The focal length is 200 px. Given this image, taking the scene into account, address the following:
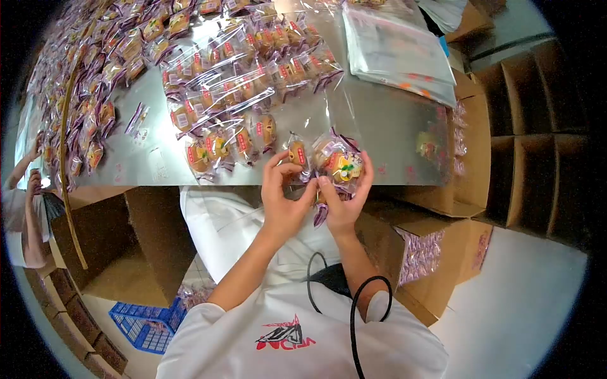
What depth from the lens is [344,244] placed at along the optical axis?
13.22 inches

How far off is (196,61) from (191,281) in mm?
1237

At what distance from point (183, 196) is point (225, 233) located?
147mm

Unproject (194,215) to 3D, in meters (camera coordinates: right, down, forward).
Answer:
(-0.274, 0.074, 0.450)

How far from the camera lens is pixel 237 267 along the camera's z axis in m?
0.331

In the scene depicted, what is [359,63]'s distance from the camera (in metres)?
0.367

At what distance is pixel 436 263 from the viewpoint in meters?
0.725

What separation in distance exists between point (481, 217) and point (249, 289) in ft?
3.342

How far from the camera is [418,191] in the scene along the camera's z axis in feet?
2.192

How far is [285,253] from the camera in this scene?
0.489m

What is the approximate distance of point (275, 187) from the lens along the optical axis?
0.309m

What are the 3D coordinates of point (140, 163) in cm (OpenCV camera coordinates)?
(-36.8, -5.7, 33.6)

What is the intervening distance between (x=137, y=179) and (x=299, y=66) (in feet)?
1.418

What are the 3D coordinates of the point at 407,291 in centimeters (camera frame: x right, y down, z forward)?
(52.9, 51.0, 75.2)

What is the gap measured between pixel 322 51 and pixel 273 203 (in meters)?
0.310

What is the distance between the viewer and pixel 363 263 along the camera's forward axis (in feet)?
1.151

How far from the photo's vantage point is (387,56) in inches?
14.77
